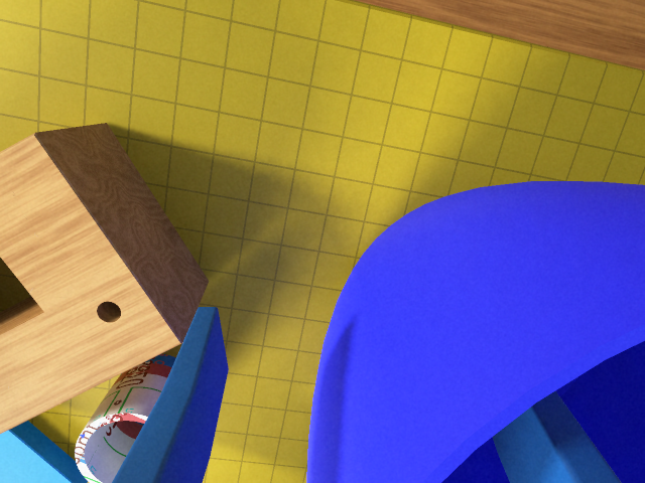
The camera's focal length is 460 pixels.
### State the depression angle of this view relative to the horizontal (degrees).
72°

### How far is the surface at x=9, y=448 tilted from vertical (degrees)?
90°

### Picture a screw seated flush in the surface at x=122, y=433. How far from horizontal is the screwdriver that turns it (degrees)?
3°

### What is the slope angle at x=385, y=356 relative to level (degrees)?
88°

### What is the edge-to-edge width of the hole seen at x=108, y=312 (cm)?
0.8 centimeters

